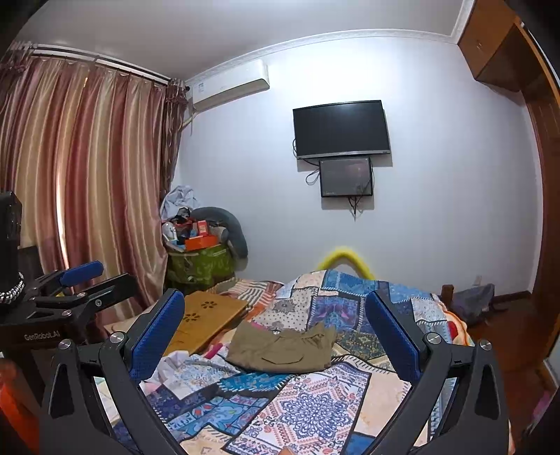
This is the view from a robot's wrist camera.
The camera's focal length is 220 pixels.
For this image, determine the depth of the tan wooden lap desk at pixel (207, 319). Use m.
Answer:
0.84 m.
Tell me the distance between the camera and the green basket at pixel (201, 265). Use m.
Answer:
1.63 m.
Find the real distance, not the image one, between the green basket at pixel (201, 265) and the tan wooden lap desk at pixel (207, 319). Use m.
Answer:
0.84 m.
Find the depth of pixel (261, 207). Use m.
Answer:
1.85 m.
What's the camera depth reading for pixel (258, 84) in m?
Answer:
1.61 m.
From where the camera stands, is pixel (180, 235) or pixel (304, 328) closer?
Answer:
Pixel (304, 328).
